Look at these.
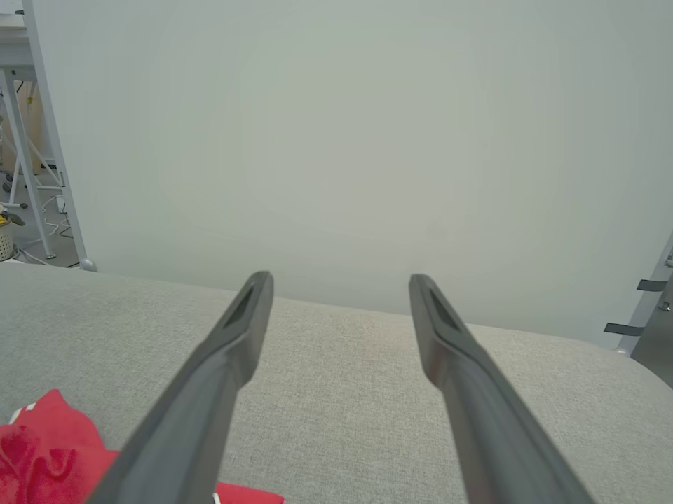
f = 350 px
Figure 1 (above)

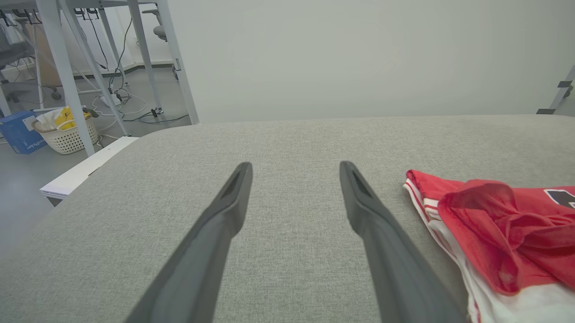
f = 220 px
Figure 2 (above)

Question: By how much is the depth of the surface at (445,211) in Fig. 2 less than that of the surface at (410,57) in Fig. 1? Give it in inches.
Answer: 13.2 in

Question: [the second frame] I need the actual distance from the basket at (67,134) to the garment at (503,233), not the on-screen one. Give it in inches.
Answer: 64.9 in

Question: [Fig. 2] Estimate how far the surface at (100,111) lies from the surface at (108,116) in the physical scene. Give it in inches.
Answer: 8.4 in

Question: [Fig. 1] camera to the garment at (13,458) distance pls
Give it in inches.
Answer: 7.8 in

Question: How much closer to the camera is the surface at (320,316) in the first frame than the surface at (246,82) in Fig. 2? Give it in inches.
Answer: 8.6 in

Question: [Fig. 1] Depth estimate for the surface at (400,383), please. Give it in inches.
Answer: 13.6 in

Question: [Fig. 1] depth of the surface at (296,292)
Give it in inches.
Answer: 29.1 in

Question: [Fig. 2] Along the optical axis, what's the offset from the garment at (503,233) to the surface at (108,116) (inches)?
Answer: 54.0 in

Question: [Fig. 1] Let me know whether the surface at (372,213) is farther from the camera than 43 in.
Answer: no

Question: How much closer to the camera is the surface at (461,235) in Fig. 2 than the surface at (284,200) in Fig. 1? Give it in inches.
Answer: 19.1 in

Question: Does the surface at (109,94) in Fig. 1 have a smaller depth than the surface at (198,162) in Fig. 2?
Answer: no

